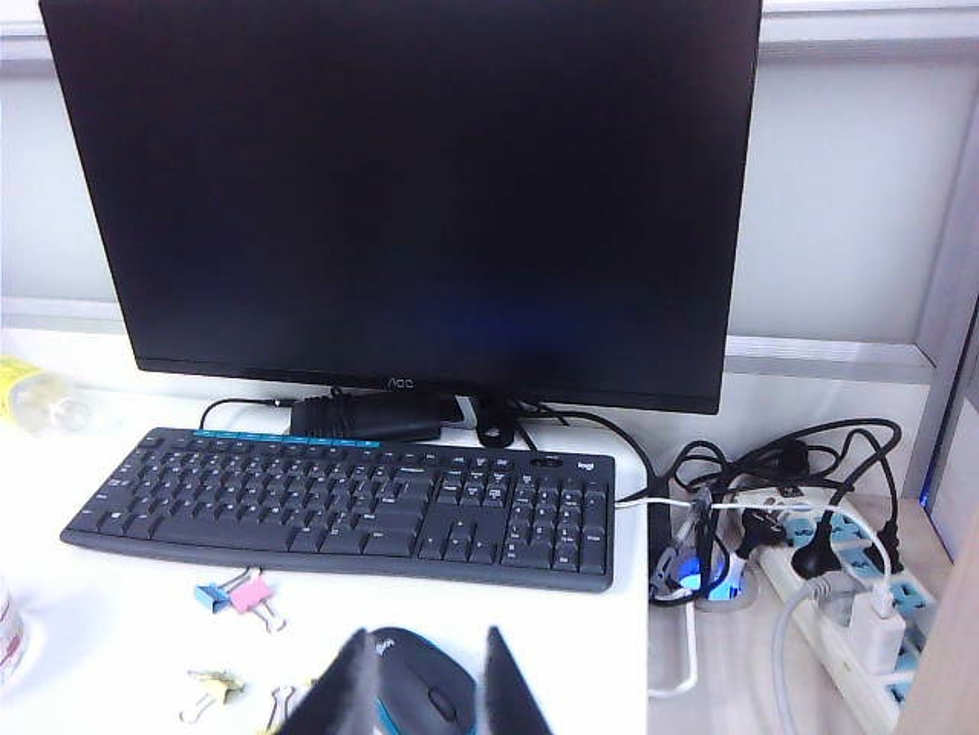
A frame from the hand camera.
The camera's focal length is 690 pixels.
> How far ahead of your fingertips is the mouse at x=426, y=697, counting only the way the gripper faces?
7 inches
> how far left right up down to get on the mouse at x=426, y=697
left 1 inch, down 11 inches
